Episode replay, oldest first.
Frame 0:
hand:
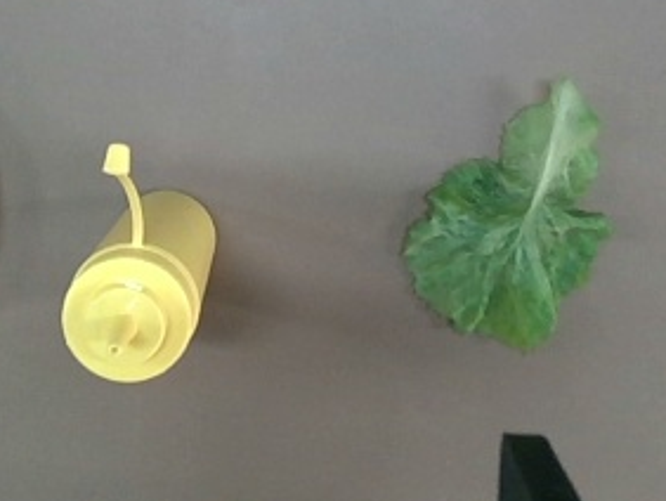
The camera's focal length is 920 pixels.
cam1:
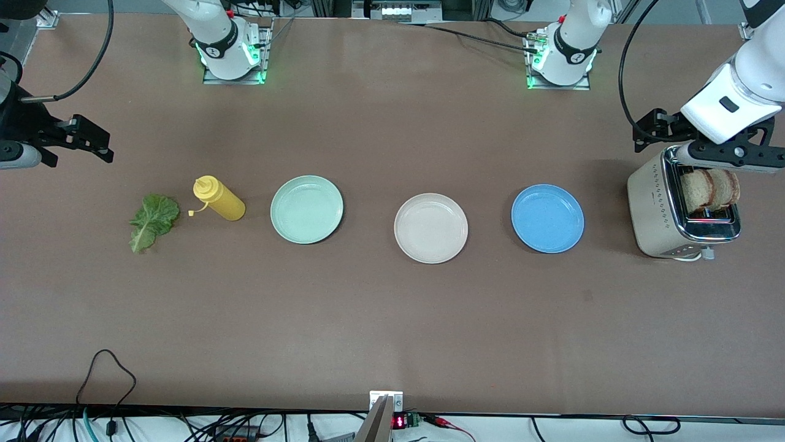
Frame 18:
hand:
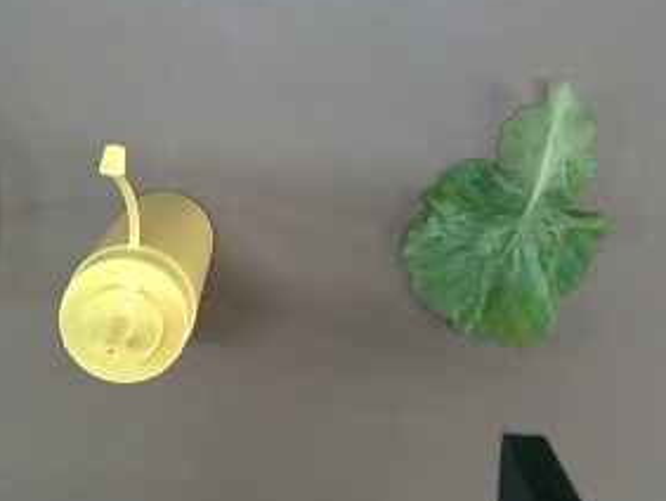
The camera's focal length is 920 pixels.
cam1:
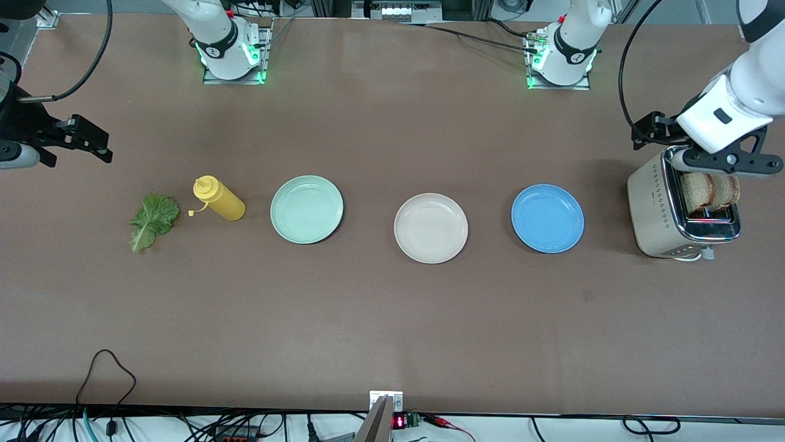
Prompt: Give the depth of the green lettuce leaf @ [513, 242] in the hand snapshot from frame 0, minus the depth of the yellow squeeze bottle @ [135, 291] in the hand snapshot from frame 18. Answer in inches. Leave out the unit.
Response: 6.1

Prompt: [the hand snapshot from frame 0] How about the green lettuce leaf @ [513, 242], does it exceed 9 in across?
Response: no

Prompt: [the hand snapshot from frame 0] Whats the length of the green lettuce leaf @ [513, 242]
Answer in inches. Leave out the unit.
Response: 6.4

